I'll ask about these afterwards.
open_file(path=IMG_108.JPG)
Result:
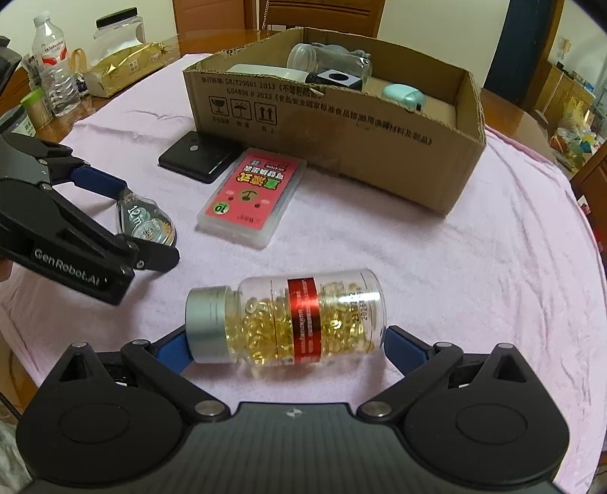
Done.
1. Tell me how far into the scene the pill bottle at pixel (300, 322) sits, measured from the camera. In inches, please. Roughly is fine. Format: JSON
{"answer_in": 5}
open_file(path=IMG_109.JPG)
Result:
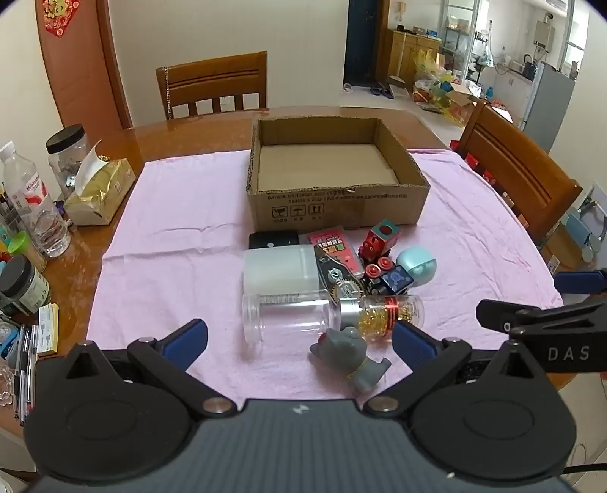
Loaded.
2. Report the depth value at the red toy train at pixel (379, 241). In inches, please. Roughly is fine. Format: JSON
{"answer_in": 14}
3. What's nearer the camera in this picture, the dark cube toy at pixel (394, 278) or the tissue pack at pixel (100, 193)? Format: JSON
{"answer": "dark cube toy"}
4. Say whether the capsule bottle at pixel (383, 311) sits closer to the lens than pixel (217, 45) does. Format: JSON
{"answer": true}
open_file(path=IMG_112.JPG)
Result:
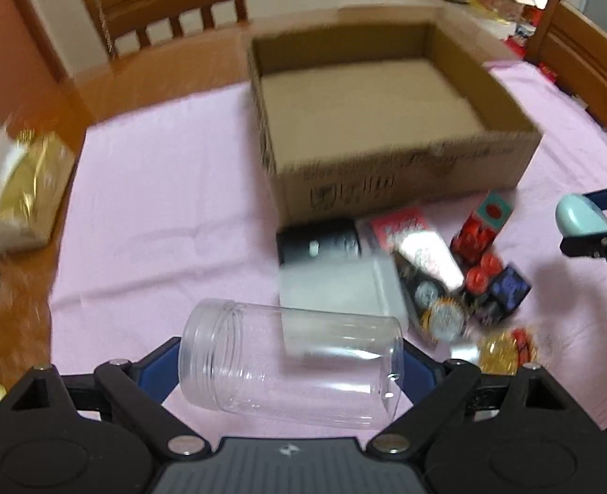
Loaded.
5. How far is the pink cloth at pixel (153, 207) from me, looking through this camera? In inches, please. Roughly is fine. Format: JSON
{"answer_in": 13}
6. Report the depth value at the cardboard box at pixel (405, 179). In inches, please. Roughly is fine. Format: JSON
{"answer_in": 11}
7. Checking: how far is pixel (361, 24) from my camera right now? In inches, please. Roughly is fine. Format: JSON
{"answer_in": 15}
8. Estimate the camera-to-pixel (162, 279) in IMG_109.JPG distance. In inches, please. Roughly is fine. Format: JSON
{"answer_in": 14}
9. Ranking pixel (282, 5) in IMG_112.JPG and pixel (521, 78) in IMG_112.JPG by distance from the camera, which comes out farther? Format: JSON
{"answer": "pixel (282, 5) in IMG_112.JPG"}
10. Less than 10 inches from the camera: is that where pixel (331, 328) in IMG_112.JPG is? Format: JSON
{"answer": true}
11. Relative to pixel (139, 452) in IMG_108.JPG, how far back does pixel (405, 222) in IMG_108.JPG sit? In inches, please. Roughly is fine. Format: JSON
{"answer_in": 7}
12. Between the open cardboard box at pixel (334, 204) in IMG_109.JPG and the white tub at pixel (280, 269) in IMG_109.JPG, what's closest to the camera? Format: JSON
{"answer": "white tub"}
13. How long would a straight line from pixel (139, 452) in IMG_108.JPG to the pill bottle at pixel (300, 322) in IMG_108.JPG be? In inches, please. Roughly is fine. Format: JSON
{"answer_in": 4}
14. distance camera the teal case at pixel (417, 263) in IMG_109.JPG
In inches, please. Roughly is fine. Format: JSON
{"answer_in": 14}
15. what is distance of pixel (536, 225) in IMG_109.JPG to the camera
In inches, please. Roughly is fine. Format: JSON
{"answer_in": 18}
